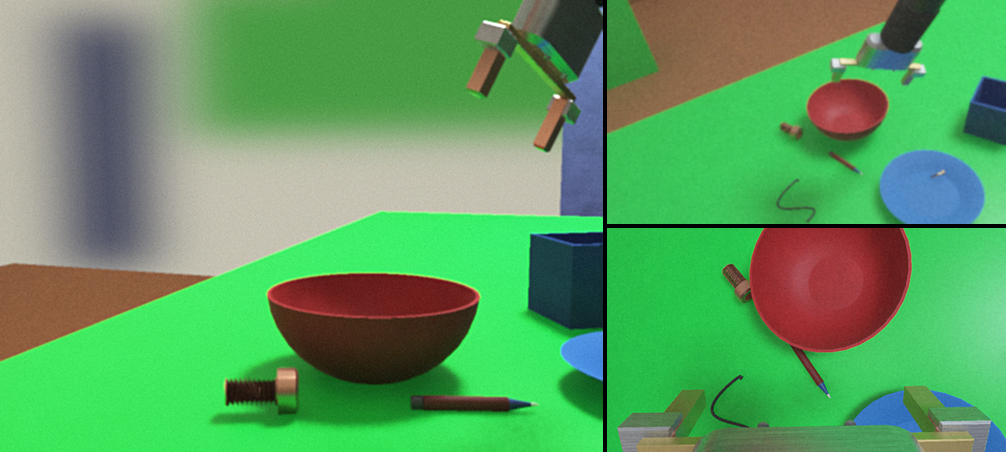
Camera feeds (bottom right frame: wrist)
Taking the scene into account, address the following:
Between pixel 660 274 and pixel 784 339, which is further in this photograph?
pixel 660 274

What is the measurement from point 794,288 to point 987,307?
8.53 inches

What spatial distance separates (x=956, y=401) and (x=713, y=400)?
0.299 meters

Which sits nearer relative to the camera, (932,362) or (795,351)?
(932,362)

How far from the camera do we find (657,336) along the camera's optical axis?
43.1 centimetres

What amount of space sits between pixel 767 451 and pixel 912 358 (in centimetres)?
27.1

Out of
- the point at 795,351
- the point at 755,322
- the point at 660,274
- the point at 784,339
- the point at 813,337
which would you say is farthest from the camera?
the point at 660,274

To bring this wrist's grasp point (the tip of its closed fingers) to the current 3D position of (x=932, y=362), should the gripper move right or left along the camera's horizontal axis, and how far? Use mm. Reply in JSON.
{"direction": "right", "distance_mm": 141}

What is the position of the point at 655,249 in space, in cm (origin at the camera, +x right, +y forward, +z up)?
(-22.7, 43.6, 13.7)

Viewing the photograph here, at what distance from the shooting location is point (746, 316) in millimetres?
390

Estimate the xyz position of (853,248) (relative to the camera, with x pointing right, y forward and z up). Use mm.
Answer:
(56, 344, 109)

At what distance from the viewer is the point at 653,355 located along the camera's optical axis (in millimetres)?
433

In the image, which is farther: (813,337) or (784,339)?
(813,337)

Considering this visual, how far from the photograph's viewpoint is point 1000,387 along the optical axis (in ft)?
0.997

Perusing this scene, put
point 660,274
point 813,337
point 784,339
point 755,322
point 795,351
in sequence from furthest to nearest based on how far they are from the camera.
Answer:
point 660,274
point 755,322
point 795,351
point 813,337
point 784,339

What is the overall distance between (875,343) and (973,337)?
0.103 metres

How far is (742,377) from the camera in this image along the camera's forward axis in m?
0.386

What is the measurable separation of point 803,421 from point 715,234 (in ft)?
0.927

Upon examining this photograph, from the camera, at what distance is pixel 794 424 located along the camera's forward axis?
0.368 metres

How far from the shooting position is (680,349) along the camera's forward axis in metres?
0.420

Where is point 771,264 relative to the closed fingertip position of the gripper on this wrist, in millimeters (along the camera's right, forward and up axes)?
(-41, 180, 120)

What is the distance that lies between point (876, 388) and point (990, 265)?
7.14 inches

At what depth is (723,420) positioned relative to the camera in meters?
0.392

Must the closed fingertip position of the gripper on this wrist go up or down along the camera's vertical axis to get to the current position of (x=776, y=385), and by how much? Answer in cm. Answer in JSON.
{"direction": "down", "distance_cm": 2.8}

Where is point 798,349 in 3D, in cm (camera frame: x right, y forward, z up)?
(-1.0, 35.8, -1.2)

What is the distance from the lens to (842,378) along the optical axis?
352mm

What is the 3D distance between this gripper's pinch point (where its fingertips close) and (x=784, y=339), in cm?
14.8
